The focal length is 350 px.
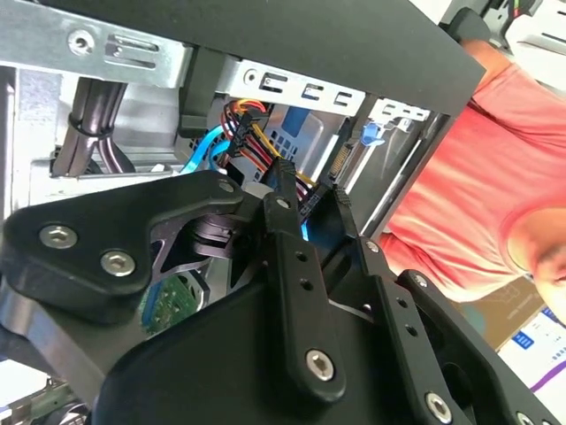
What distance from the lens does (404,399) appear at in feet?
0.220

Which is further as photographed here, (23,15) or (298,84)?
(298,84)

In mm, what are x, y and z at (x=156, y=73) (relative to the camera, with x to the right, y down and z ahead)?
(-31, -34, 85)

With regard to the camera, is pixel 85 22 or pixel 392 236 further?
pixel 392 236

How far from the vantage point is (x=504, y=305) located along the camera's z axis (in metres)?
2.767

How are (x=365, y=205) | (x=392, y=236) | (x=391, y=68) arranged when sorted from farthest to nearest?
(x=392, y=236) > (x=365, y=205) > (x=391, y=68)

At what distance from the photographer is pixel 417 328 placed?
86 millimetres

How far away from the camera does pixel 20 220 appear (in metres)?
0.066

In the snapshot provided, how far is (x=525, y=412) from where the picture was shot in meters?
0.079

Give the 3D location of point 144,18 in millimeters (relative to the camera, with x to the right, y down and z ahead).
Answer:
(-30, -42, 75)

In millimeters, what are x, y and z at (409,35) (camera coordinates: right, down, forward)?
(55, -75, 148)

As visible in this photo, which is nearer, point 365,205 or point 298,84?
point 298,84

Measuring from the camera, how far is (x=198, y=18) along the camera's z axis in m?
0.083

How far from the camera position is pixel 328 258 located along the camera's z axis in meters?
0.130

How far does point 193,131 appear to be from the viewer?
0.103 meters

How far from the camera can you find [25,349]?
7.1 cm

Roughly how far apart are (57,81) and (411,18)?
131 millimetres

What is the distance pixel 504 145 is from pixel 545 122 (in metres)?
0.075

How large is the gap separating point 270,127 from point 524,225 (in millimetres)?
655

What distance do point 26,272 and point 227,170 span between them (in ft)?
0.702

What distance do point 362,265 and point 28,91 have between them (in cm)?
9.9

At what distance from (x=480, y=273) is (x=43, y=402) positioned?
796 mm

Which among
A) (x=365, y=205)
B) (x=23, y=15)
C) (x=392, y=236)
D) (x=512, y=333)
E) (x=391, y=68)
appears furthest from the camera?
(x=512, y=333)
